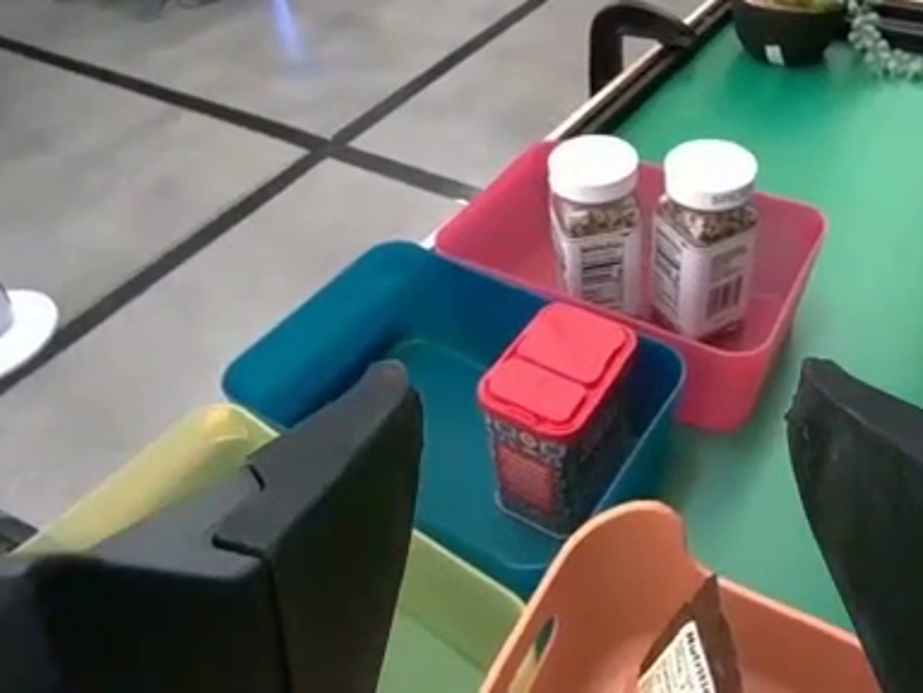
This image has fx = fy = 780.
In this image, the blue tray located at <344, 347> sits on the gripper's left.
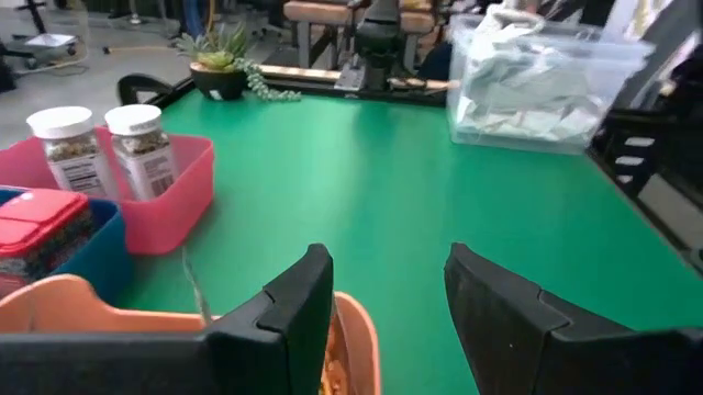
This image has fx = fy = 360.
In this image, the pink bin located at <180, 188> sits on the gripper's left.
